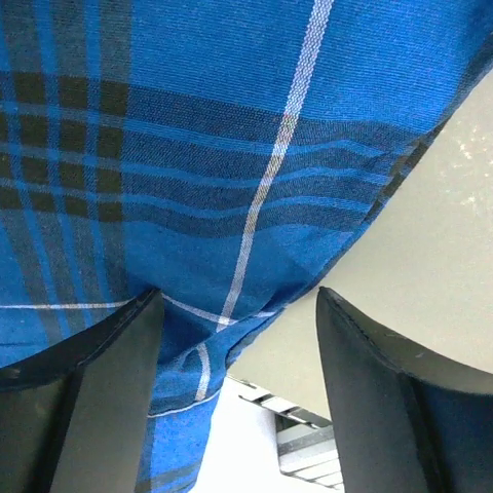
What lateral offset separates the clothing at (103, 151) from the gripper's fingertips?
34 mm to the left, roughly.
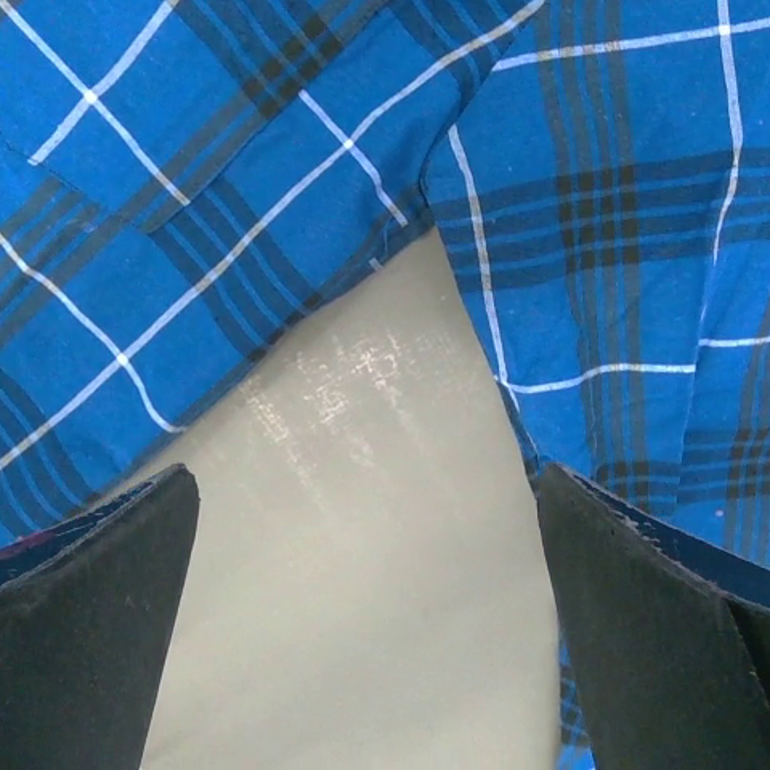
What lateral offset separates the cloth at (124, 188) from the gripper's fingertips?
96 mm to the left, roughly.
